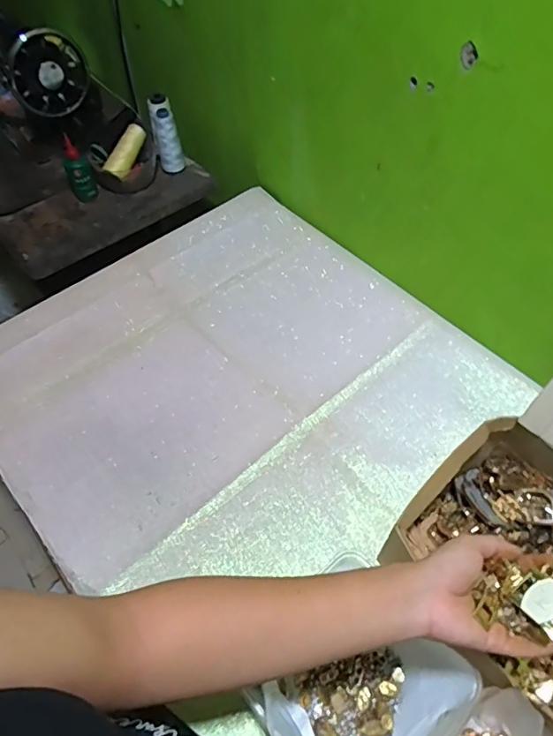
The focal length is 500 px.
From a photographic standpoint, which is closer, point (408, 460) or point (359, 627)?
point (359, 627)

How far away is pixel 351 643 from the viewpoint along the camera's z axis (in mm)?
345

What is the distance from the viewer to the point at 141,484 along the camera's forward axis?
1.986 ft

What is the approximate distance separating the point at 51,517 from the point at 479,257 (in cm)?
62.4

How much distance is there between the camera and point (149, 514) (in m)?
0.586

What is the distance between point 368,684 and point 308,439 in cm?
27.1

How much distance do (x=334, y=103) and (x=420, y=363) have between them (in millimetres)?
390

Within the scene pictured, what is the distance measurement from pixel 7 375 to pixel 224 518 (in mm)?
381

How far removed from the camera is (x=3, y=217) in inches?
37.16

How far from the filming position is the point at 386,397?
67.3cm

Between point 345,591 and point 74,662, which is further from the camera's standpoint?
point 345,591

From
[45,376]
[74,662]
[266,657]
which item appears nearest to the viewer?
[74,662]

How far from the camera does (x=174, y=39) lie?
0.913 metres

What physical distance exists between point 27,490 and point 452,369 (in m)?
0.576

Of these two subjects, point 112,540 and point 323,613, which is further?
point 112,540

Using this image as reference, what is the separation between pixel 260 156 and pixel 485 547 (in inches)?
31.97

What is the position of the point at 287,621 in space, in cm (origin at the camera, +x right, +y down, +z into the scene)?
(0.8, 17.6, 34.3)

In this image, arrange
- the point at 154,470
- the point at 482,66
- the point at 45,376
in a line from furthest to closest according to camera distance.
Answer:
the point at 45,376, the point at 154,470, the point at 482,66

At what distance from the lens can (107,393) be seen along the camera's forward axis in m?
0.696

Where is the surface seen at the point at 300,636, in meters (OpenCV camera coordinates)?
(0.017, 0.184, 0.340)

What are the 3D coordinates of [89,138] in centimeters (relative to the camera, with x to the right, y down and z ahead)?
(-39.6, -48.6, 105.3)

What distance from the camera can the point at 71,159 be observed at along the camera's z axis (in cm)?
90.0

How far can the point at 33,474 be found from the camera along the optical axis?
0.614m
